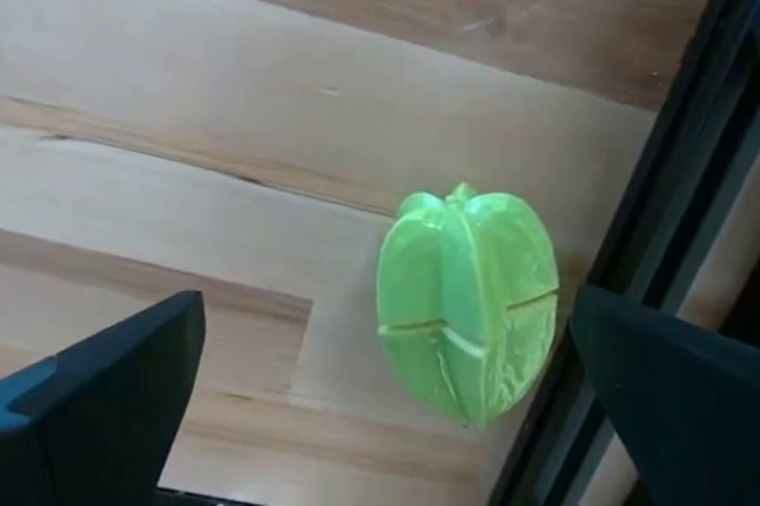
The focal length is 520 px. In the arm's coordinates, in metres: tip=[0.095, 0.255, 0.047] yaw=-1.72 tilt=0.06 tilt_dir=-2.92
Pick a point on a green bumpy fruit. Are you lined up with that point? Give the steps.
Green bumpy fruit: at (469, 274)
Where the gripper would land: (372, 207)
Offset right in the picture ≈ 0.022 m
Offset up in the picture ≈ -0.004 m
Picture right, in the arm's axes = (cos(yaw), sin(yaw)) = (cos(-1.72), sin(-1.72)) = (-0.149, -0.989)
Picture up, in the arm's axes = (-sin(yaw), cos(yaw)) = (0.989, -0.149)
Move = offset right * picture right + offset up * picture up = 0.022 * (-0.149, -0.989) + (-0.004) * (0.989, -0.149) = (-0.007, -0.021) m
New position = tip + move = (0.095, 0.255) + (-0.007, -0.021) = (0.088, 0.234) m
Distance to move = sqrt((-0.007)^2 + (-0.021)^2) = 0.022 m
Lined up (within 0.02 m)? 0.022 >= 0.02, so no
